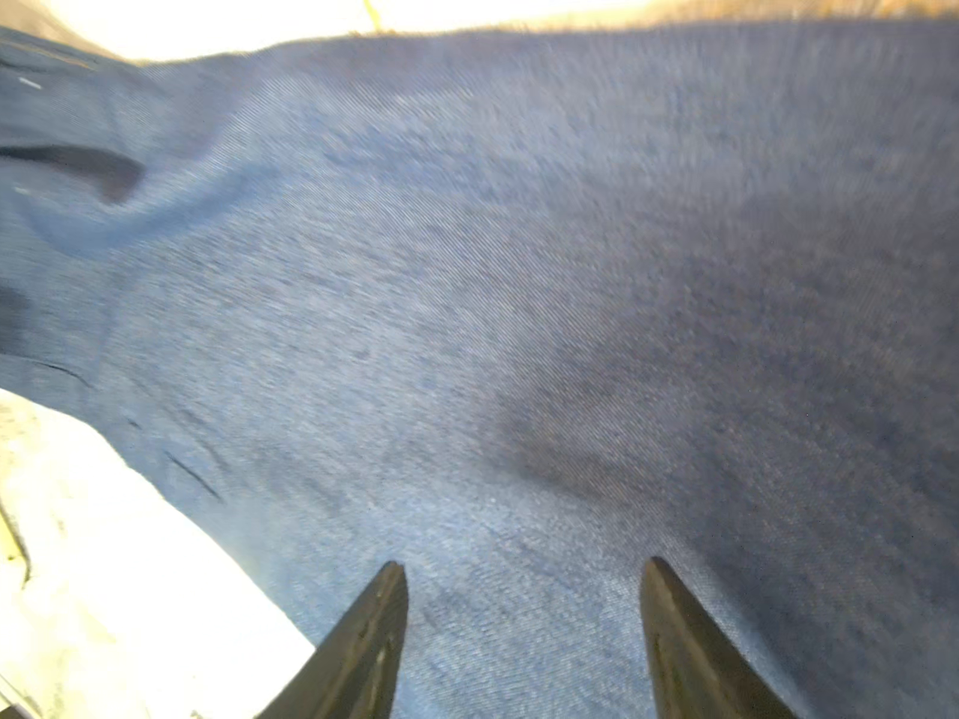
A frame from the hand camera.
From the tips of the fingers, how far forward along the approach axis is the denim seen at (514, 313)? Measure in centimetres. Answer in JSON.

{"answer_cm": 5.3}

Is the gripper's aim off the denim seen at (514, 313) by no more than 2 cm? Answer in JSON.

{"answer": false}

